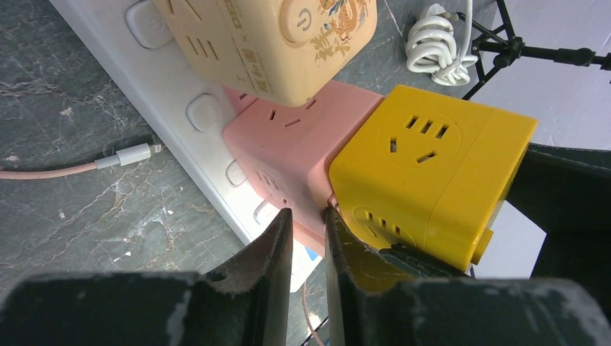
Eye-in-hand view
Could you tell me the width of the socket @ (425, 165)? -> The real-world width of the socket @ (425, 165) is close to 6.0 cm.
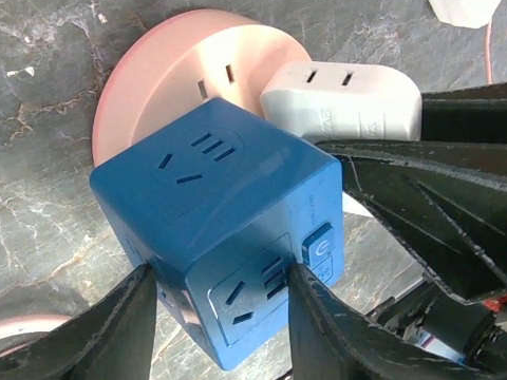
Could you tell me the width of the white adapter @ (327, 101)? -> The real-world width of the white adapter @ (327, 101) is close to 2.5 cm.
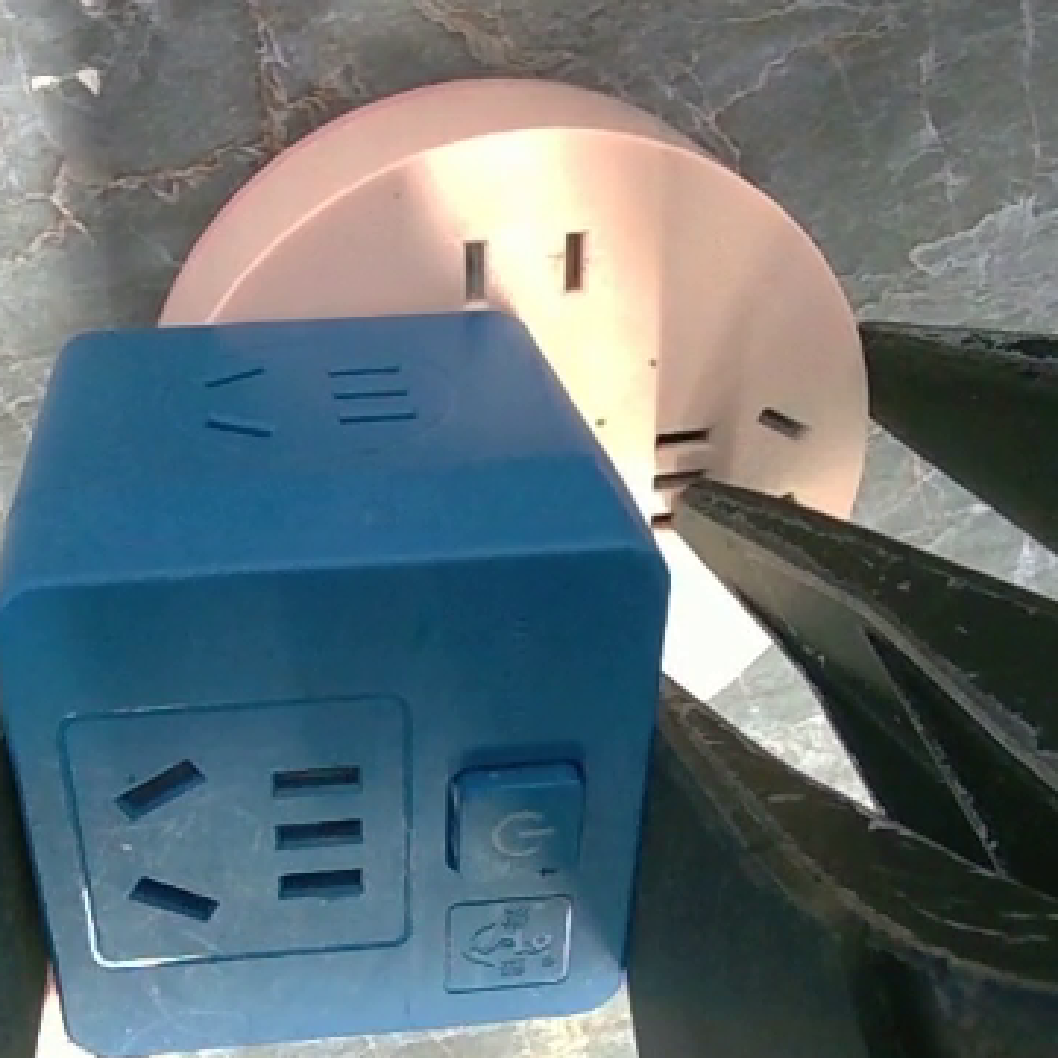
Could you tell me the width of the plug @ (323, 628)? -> The real-world width of the plug @ (323, 628) is close to 5.7 cm.
